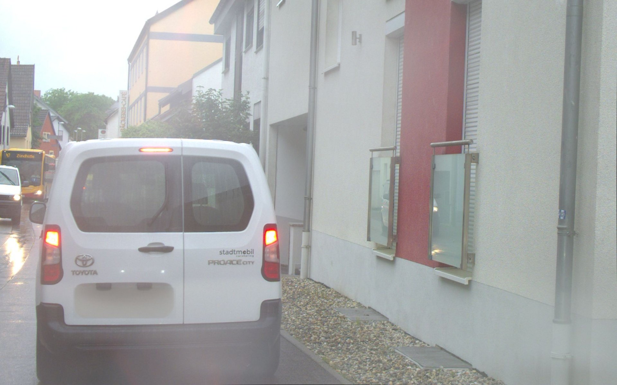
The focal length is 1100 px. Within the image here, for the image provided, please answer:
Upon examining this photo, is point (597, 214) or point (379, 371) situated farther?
point (379, 371)

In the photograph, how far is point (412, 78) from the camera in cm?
1130

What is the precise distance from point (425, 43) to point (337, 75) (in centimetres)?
495

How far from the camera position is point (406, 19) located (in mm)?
11683

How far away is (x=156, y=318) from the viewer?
7.58 m

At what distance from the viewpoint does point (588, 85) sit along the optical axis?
6785 mm

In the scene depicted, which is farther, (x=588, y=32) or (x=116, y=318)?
(x=116, y=318)

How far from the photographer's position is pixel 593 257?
6736 millimetres

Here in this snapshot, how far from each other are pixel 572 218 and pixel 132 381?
3153mm

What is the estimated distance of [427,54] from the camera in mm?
10811

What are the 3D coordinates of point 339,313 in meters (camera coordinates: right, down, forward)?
(0.37, 1.40, 12.43)

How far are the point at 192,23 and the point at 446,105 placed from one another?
157 feet

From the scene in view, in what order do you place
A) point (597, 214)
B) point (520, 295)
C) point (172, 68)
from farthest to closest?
point (172, 68) > point (520, 295) > point (597, 214)

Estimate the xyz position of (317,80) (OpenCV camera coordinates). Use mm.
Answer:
(185, -1728, 17609)

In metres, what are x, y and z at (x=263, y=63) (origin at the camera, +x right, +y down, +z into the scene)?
(-1.01, -2.90, 25.61)

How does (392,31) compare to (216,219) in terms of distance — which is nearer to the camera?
(216,219)

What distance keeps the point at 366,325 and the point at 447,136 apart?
2374mm

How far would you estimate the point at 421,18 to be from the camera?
36.5 ft

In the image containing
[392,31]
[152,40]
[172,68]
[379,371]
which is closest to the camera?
[379,371]

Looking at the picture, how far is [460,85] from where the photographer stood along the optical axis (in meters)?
9.79

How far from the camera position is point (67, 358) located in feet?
24.7

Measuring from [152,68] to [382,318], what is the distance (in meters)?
52.2

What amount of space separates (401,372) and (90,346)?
273cm
